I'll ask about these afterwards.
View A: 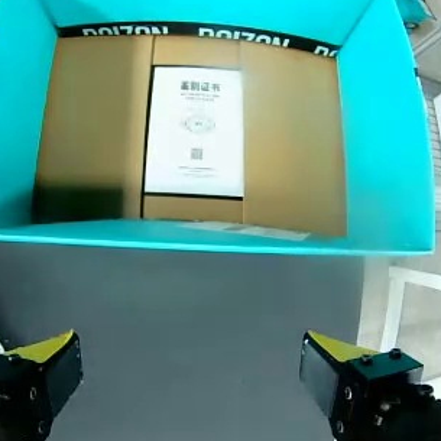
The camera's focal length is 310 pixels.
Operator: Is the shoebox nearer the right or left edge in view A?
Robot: right
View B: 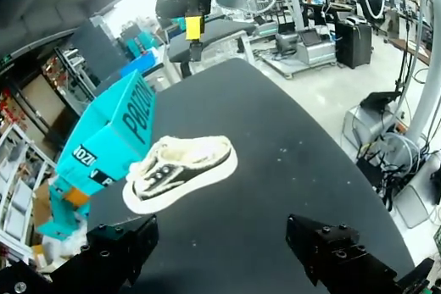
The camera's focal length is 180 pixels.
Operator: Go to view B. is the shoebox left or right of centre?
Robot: left
